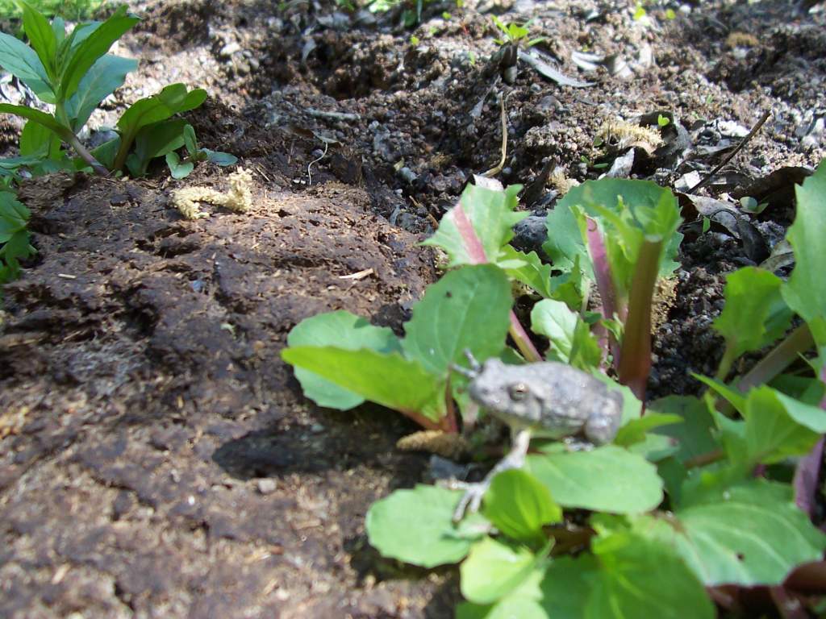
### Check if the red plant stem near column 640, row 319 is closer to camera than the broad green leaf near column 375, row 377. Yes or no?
No.

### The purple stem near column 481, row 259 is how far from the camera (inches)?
9.9 in.

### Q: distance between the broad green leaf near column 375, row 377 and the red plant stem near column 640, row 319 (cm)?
8.3 cm.

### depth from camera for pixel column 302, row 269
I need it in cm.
27.6 cm.

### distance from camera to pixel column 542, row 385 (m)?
0.206 m.

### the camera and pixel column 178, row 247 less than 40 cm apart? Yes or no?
Yes.

